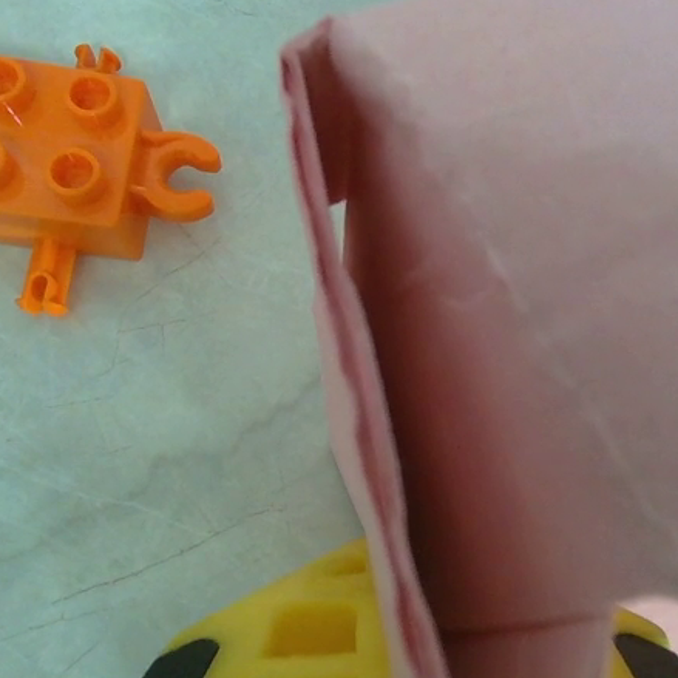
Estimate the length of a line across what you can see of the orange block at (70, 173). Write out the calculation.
Actual size ≈ 4.3 cm
Edge pixels: (69, 289), (71, 68)
Apparent size = √((71 − 69)² + (289 − 68)²) = 221 px
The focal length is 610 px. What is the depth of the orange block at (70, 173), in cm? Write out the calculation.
Depth = focal length × actual size ÷ apparent size = 610 × 4.3 ÷ 221 = 11.9 cm
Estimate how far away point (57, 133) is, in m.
0.113
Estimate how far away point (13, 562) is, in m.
0.113
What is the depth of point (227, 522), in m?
0.122
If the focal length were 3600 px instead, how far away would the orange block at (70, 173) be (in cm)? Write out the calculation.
Depth = focal length × actual size ÷ apparent size = 3600 × 4.3 ÷ 221 = 70.0 cm
